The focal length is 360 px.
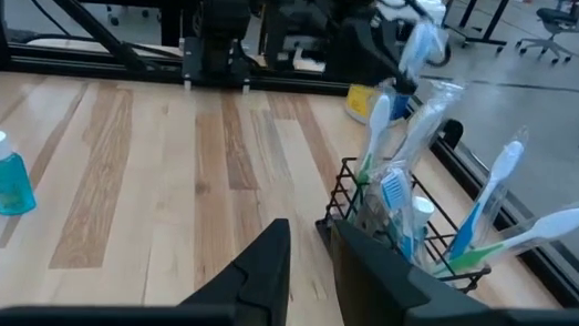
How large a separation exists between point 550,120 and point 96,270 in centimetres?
384.7

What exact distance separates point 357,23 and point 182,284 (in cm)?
28.7

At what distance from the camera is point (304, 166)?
20.81 inches

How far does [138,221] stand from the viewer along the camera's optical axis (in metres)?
0.387

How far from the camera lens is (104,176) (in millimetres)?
432

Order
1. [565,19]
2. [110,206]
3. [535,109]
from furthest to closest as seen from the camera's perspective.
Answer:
[565,19]
[535,109]
[110,206]

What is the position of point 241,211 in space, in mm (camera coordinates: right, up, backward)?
(-58, -58, -431)

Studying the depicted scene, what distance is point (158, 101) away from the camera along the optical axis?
59.9cm

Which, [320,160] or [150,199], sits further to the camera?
[320,160]

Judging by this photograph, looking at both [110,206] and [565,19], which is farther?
[565,19]

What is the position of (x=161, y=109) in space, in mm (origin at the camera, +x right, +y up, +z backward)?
(-210, 87, -581)

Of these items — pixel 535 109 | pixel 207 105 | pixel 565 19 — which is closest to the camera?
pixel 207 105

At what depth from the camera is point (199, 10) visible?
59.6 centimetres

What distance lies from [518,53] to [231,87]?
5.321 m

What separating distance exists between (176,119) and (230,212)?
8.60 inches

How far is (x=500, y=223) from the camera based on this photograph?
49.2cm

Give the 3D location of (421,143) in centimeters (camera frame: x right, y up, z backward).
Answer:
(11.6, 1.7, -32.3)

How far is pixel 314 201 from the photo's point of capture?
471 millimetres

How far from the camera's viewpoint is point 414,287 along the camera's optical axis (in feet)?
0.213

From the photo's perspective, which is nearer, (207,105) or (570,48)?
(207,105)

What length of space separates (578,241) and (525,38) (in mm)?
4137

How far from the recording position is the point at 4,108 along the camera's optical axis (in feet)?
1.654

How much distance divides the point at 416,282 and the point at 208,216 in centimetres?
36.9
